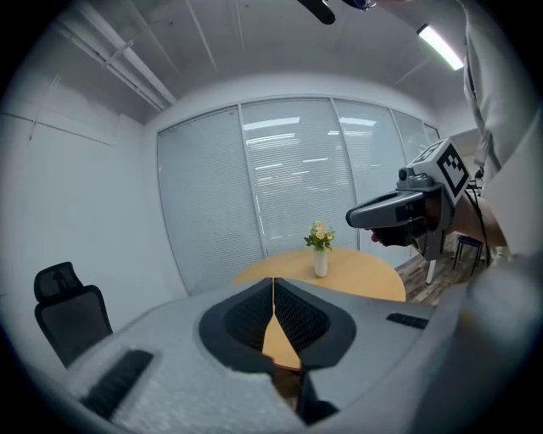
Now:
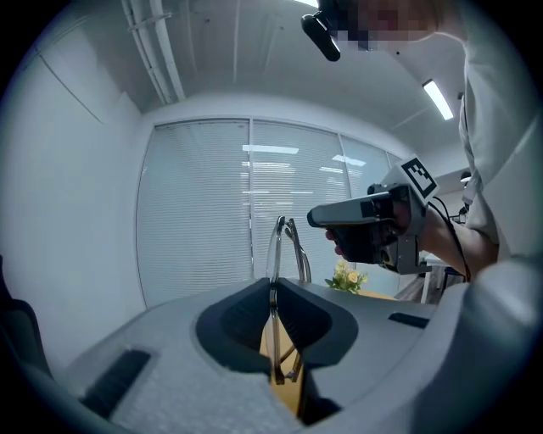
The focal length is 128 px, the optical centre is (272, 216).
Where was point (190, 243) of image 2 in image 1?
[209, 221]
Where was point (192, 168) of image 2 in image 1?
[198, 161]
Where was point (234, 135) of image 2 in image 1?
[227, 122]
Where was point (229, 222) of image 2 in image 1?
[236, 199]
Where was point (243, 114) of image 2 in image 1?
[231, 102]
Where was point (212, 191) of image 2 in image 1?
[218, 177]
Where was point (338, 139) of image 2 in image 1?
[332, 104]
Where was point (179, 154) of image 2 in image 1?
[185, 152]
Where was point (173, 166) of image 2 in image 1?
[183, 163]
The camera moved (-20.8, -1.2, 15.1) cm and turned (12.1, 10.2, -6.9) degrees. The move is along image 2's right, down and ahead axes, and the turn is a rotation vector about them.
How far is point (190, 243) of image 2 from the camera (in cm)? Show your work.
Match in image 1: (209, 221)
Lens distortion: too large to triangulate
Depth by eye ~ 91.7 cm
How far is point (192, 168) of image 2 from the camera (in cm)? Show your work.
Match in image 1: (198, 161)
Lens distortion: too large to triangulate
Depth by eye ~ 97.0 cm
